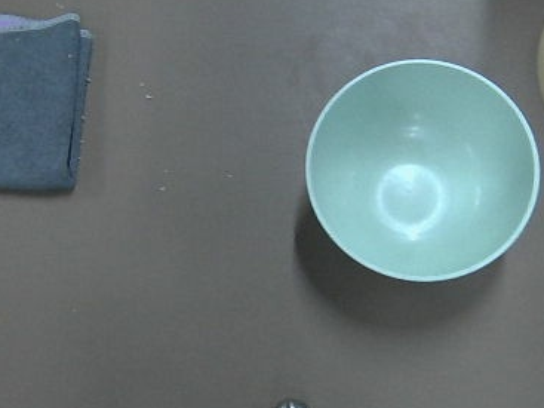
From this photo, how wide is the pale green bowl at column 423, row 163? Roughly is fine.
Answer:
~13 cm
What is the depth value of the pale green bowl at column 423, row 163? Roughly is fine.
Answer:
~45 cm
